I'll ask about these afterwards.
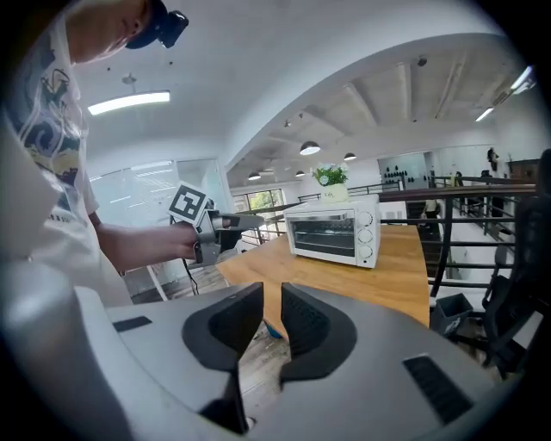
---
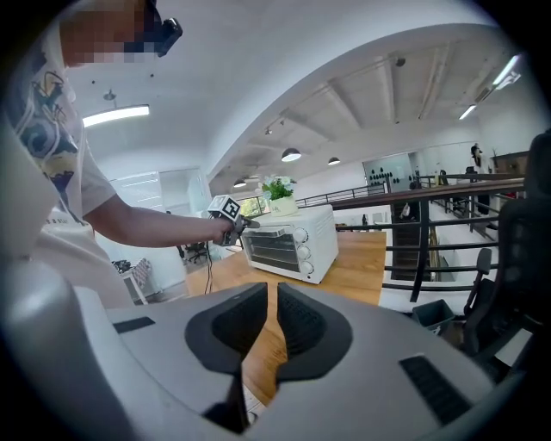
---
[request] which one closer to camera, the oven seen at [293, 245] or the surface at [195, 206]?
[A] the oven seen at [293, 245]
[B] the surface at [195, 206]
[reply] A
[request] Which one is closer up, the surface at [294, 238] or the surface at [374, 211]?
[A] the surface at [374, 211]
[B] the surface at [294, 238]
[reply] B
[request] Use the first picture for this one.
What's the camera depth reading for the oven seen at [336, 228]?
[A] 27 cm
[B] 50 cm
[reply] B
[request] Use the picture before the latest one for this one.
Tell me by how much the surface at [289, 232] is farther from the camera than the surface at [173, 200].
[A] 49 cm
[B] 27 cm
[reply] A
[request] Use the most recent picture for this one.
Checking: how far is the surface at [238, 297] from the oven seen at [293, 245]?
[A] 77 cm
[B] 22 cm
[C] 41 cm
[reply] C
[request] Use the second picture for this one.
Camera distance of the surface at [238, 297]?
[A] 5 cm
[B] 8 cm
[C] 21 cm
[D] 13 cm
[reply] B
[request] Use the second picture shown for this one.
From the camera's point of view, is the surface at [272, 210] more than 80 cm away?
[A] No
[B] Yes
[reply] A
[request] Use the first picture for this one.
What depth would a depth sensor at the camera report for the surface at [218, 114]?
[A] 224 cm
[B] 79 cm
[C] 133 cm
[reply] A
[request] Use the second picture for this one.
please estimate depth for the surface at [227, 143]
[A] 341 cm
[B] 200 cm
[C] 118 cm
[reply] B
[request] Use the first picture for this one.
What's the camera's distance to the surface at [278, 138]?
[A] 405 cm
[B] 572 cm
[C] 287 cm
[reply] A
